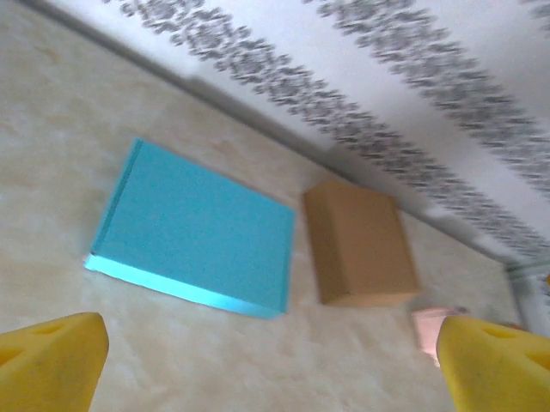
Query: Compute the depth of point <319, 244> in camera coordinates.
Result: 43.9 centimeters
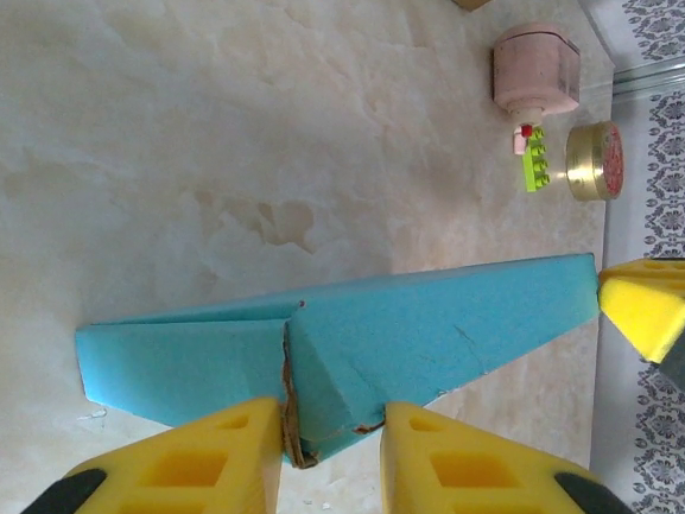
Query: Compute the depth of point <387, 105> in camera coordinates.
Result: 32.1 centimeters
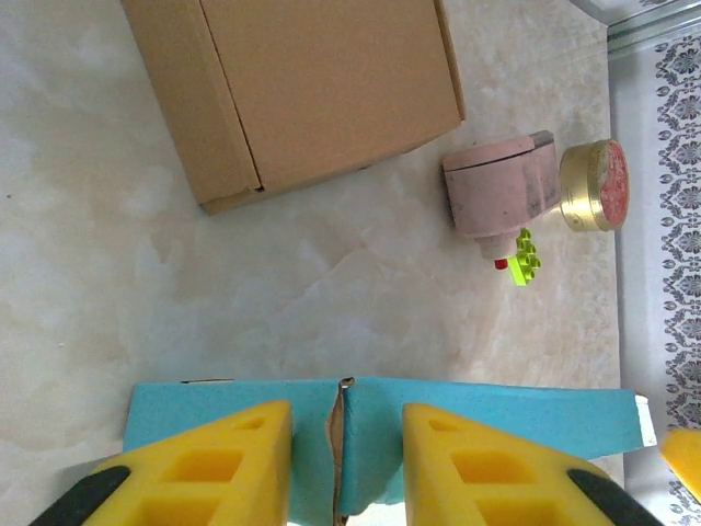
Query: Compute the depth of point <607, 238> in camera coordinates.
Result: 55.9 centimeters
